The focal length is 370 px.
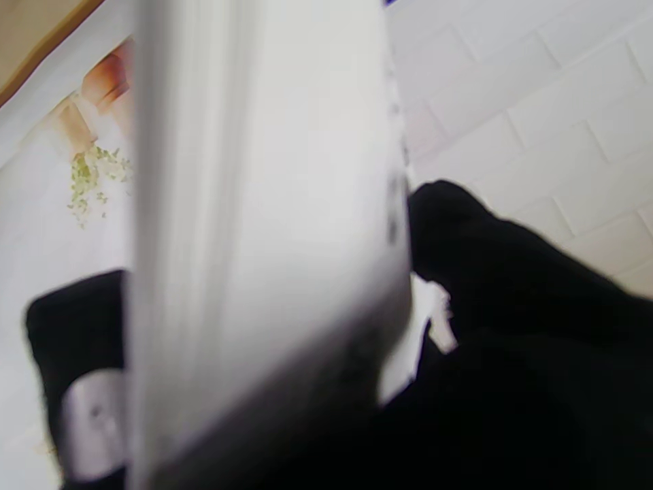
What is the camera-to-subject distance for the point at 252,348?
6.2 cm

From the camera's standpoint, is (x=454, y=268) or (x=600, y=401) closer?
(x=600, y=401)

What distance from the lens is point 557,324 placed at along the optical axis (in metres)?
0.07

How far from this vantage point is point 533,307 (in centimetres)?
6.9

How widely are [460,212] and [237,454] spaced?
0.07 meters

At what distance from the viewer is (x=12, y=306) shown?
0.48m

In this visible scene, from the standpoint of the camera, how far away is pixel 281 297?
0.215 feet

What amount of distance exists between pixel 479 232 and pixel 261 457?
59mm

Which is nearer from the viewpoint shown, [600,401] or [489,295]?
[600,401]

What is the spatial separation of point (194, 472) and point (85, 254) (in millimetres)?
518

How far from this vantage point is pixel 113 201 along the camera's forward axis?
45.3 cm

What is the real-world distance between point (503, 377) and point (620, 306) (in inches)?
0.92

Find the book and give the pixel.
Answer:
[266,225]

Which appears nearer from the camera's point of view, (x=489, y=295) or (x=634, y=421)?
(x=634, y=421)

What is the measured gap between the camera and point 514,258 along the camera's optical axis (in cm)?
7.3

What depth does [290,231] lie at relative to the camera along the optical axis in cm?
6.7

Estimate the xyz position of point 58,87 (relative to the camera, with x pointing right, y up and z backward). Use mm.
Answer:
(-340, 202, -428)

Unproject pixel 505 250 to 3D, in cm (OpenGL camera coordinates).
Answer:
(3.3, -0.1, -7.5)
